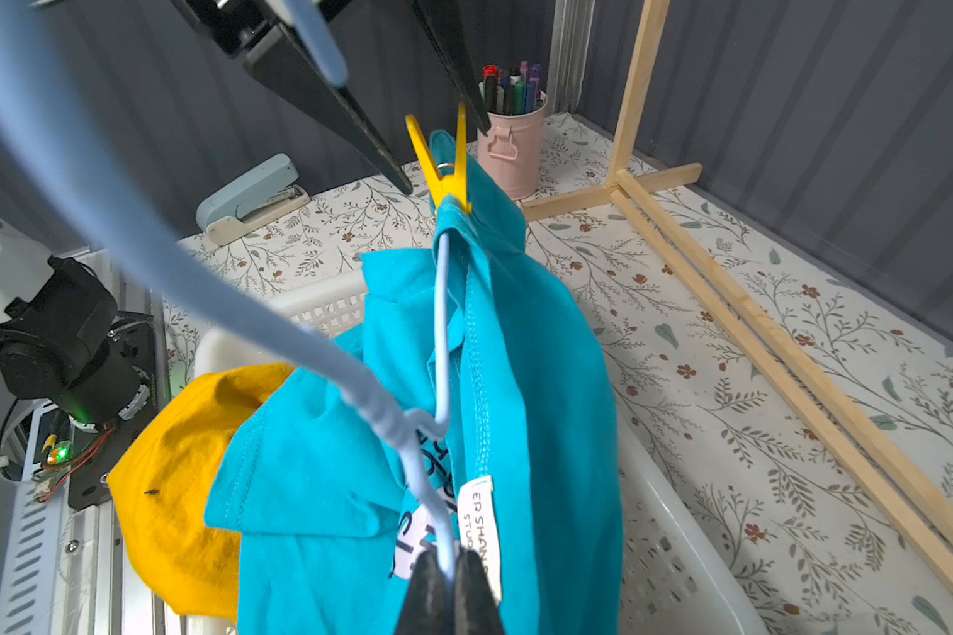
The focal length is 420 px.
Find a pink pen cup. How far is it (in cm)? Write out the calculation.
Location: (511, 150)
Edge pixels: (477, 147), (540, 154)
Apparent span = sqrt((540 - 477)^2 + (154 - 147)^2) = 63 px
True span: about 8.5 cm
Distance = focal length * true span / apparent span = 420 * 8.5 / 63 = 56.7 cm
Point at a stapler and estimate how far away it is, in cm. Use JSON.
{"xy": [252, 199], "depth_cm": 58.1}
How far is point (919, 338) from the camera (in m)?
0.423
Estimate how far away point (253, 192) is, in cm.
57.6
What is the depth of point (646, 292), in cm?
48.4
